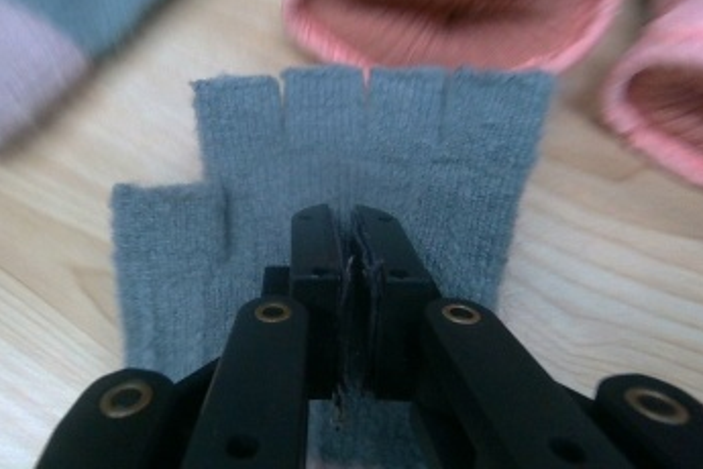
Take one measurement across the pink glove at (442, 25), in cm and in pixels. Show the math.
Actual span ≈ 9.9 cm
Opposite edges: (286, 25), (606, 25)
Span in pixels = 606 - 286 = 320 px
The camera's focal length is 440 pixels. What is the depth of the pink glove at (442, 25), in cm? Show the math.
Depth = focal length * actual span / span in pixels = 440 * 9.9 / 320 = 13.6 cm
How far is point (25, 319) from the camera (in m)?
0.133
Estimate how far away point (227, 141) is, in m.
0.123
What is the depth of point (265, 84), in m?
0.121
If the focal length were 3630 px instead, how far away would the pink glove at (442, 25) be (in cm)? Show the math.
Depth = focal length * actual span / span in pixels = 3630 * 9.9 / 320 = 112.3 cm
